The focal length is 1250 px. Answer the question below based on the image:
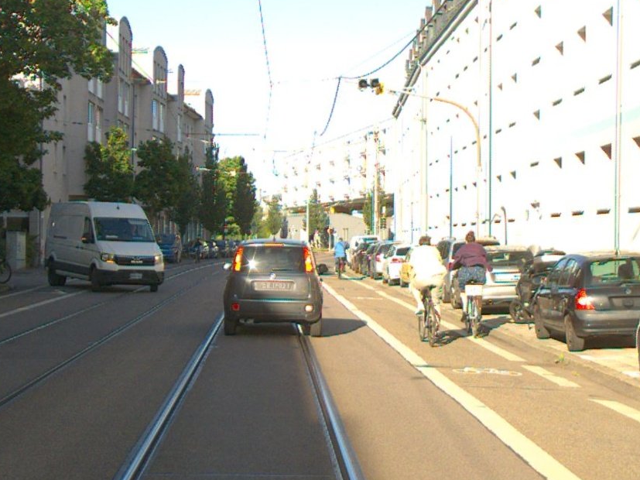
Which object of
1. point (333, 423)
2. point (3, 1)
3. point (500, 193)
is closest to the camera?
point (333, 423)

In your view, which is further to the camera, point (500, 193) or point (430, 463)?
point (500, 193)

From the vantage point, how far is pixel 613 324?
18.2m

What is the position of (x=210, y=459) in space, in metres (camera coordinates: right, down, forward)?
(-0.76, 1.46, 8.72)

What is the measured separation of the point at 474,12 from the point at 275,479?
43672mm

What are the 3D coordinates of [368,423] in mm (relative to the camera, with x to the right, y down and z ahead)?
(411, 1496, 10672)

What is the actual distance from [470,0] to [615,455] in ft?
136

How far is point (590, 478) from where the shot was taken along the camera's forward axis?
853 cm

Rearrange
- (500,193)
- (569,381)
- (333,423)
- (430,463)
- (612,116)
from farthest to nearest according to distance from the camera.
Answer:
1. (500,193)
2. (612,116)
3. (569,381)
4. (333,423)
5. (430,463)

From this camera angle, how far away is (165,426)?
10370 mm

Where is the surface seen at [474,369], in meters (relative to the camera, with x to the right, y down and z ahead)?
(1.98, 1.59, 16.09)

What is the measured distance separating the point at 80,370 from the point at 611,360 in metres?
7.05

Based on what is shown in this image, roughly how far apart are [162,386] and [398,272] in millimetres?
32644

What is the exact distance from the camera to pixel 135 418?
10.7 meters

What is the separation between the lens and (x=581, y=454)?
953cm

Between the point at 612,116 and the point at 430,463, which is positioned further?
the point at 612,116

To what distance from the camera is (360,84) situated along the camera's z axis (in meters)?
36.4

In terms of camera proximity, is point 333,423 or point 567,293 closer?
point 333,423

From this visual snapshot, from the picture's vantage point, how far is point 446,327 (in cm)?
2356

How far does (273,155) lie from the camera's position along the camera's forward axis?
79.4 metres

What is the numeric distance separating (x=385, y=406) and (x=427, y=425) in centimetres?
103

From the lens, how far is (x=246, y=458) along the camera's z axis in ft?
29.0

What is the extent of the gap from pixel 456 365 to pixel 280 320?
4359 mm
